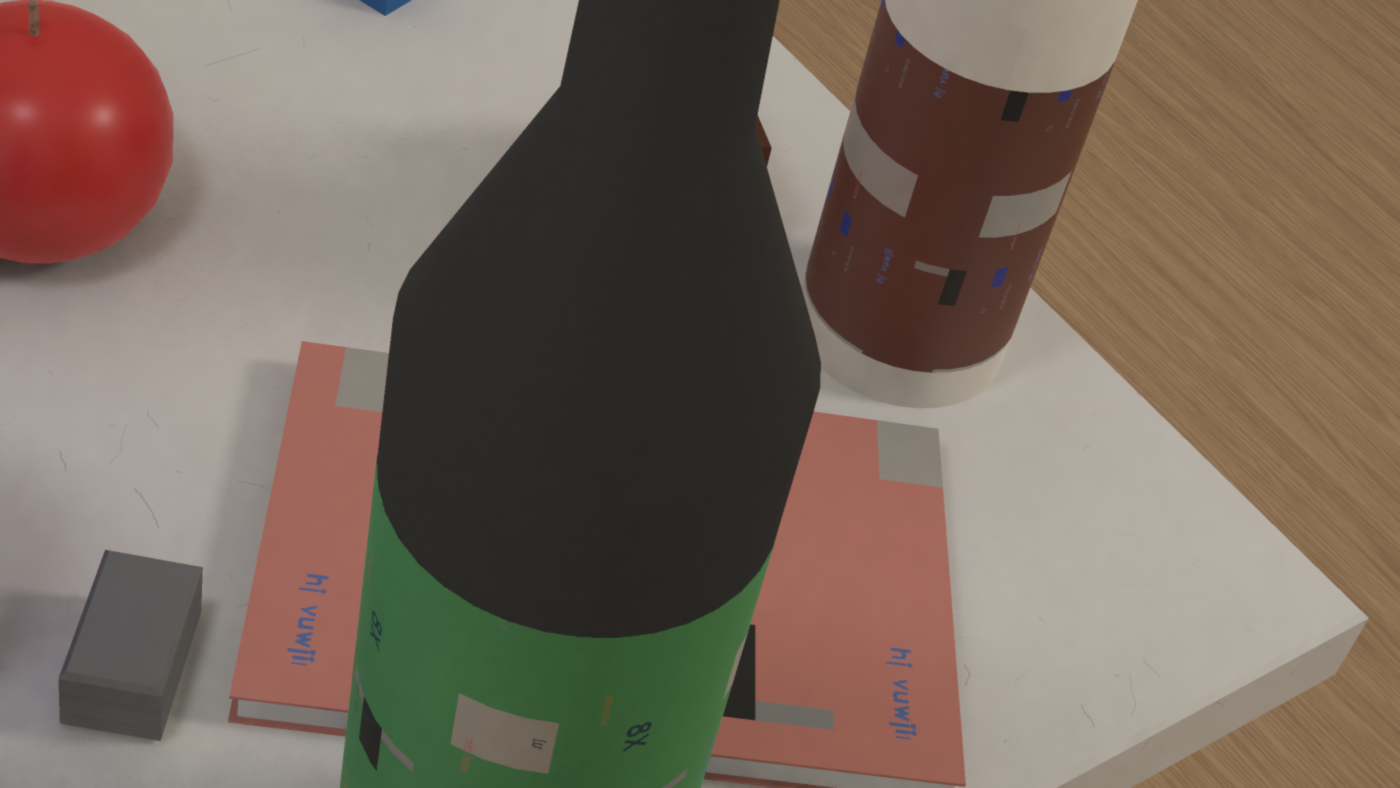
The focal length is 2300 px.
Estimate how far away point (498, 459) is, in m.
0.378
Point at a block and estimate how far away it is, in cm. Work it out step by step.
Location: (130, 645)
Edge pixels: (103, 730), (156, 559)
Size in pixels = sqrt((156 - 103)^2 + (730 - 559)^2) = 179 px
Physical size ≈ 4.3 cm
Depth = focal length * physical size / size in pixels = 2300 * 4.3 / 179 = 55.3 cm
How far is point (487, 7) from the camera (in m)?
0.779
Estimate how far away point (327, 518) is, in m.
0.595
